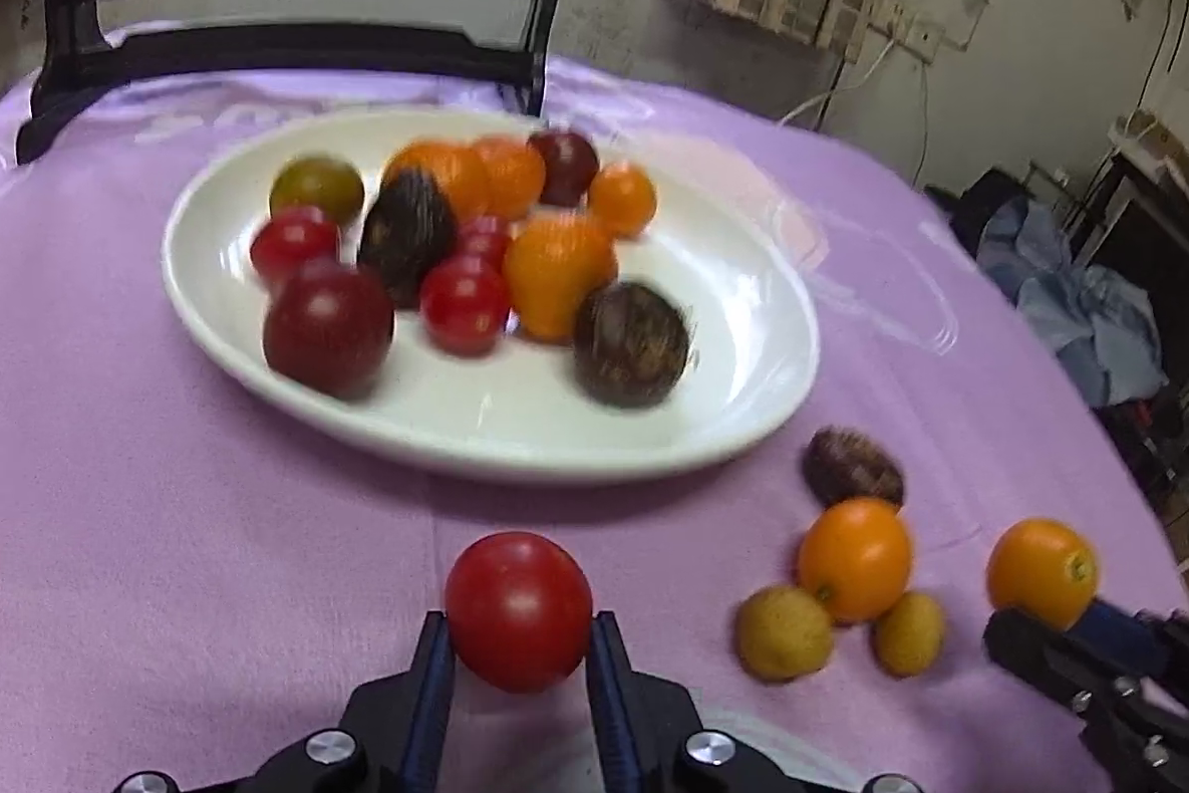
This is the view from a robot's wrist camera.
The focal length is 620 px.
Question: What would you say the width of the tomato is? No need to be exact.
Answer: 28 millimetres.

Question: how far the tomato seen at x=519, y=609 from the plate seen at x=768, y=381
No need to be exact.
Answer: 146 millimetres.

Question: i need the depth for the tomato
No need to be exact.
Answer: 112 millimetres.

